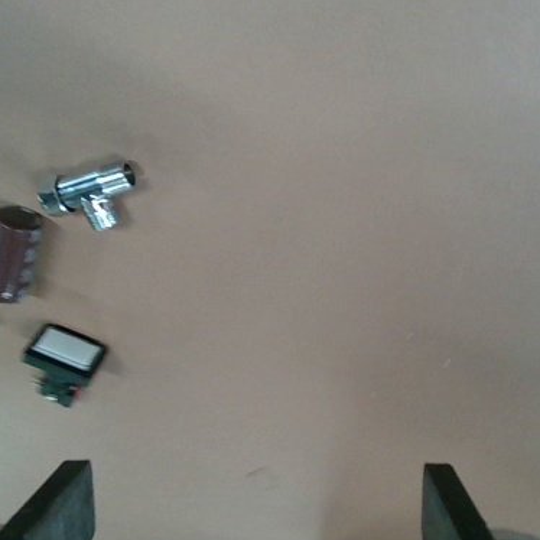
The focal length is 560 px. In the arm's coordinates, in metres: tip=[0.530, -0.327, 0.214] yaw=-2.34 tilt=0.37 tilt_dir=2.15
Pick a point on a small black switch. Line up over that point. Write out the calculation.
Small black switch: pixel (65, 357)
Where the gripper would land: (303, 231)
Gap right in the image ≈ -0.168 m
Gap up in the image ≈ -0.086 m
Image right, in the arm's axes = (cos(yaw), sin(yaw)) = (cos(-2.34), sin(-2.34)) = (-0.696, -0.718)
Image up, in the arm's axes = (-sin(yaw), cos(yaw)) = (0.718, -0.696)
Move = gap right × image right + gap up × image up = -0.168 × (-0.696, -0.718) + (-0.086) × (0.718, -0.696) = (0.055, 0.180) m
Target = tip + move = (0.530, -0.327) + (0.055, 0.180) = (0.585, -0.147) m
Length of the move = √(0.055² + 0.180²) = 0.188 m
Lined up already (within 0.02 m)? 0.188 ≥ 0.02, so no
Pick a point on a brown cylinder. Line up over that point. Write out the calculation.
Brown cylinder: pixel (12, 254)
Where the gripper would land: (303, 231)
Gap right in the image ≈ -0.188 m
Gap up in the image ≈ -0.008 m
Image right, in the arm's axes = (cos(yaw), sin(yaw)) = (cos(-2.34), sin(-2.34)) = (-0.696, -0.718)
Image up, in the arm's axes = (-sin(yaw), cos(yaw)) = (0.718, -0.696)
Move = gap right × image right + gap up × image up = -0.188 × (-0.696, -0.718) + (-0.008) × (0.718, -0.696) = (0.125, 0.141) m
Target = tip + move = (0.530, -0.327) + (0.125, 0.141) = (0.655, -0.186) m
Length of the move = √(0.125² + 0.141²) = 0.188 m
Lined up already (within 0.02 m)? 0.188 ≥ 0.02, so no
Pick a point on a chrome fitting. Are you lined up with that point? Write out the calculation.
Chrome fitting: pixel (90, 192)
Where the gripper would land: (303, 231)
Gap right in the image ≈ -0.130 m
Gap up in the image ≈ 0.031 m
Image right, in the arm's axes = (cos(yaw), sin(yaw)) = (cos(-2.34), sin(-2.34)) = (-0.696, -0.718)
Image up, in the arm's axes = (-sin(yaw), cos(yaw)) = (0.718, -0.696)
Move = gap right × image right + gap up × image up = -0.130 × (-0.696, -0.718) + 0.031 × (0.718, -0.696) = (0.113, 0.072) m
Target = tip + move = (0.530, -0.327) + (0.113, 0.072) = (0.643, -0.255) m
Length of the move = √(0.113² + 0.072²) = 0.134 m
Lined up (within 0.02 m)? 0.134 ≥ 0.02, so no
